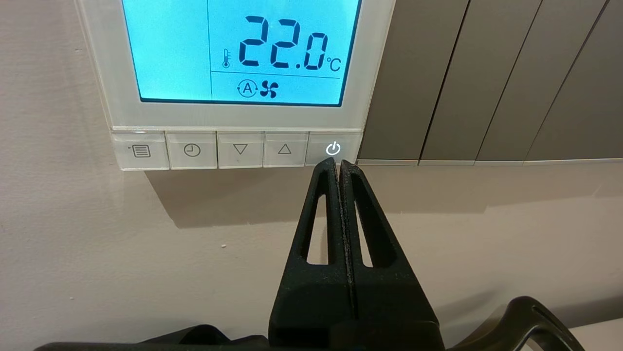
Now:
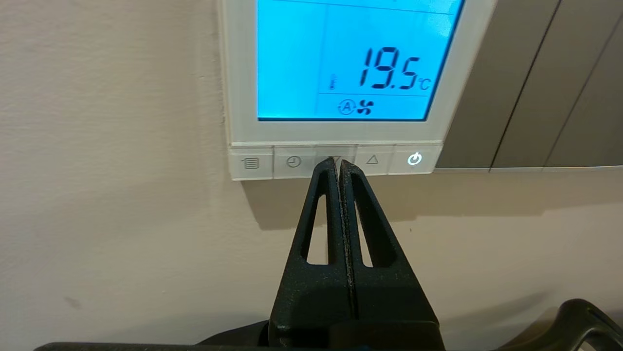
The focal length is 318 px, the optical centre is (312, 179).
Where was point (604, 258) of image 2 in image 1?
[548, 255]
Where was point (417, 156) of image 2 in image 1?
[336, 145]
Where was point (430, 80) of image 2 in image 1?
[340, 60]
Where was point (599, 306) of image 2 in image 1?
[543, 303]
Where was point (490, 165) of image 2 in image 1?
[419, 157]
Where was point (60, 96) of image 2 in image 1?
out of view
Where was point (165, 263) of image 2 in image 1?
[68, 265]
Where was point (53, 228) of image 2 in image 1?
out of view
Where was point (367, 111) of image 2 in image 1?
[271, 94]
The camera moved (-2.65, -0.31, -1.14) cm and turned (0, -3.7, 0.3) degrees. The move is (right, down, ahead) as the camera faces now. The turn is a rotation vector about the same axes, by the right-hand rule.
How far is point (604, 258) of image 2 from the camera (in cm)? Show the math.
Same point in image 1: (548, 255)
Lens distortion: small
Corrected for the turn = (548, 255) rotated by (0, 3.7, -0.3) degrees = (582, 258)
Parallax in x = 582 - 604 = -22 px
Pixels from centre = 582 - 312 = 270 px
Depth = (focal length * move right - pixels from centre * move ahead) / parallax = (318 * (-2.65) - 270 * (-1.14)) / (-22) = (-842.7 - (-307.8)) / (-22) = -534.9 / (-22) = 24.3 cm
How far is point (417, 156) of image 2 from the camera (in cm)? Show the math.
Same point in image 1: (336, 145)
Lens distortion: small
Corrected for the turn = (336, 145) rotated by (0, 3.7, -0.3) degrees = (357, 145)
Parallax in x = 357 - 417 = -60 px
Pixels from centre = 357 - 312 = 45 px
Depth = (focal length * move right - pixels from centre * move ahead) / parallax = (318 * (-2.65) - 45 * (-1.14)) / (-60) = (-842.7 - (-51.3)) / (-60) = -791.4 / (-60) = 13.2 cm
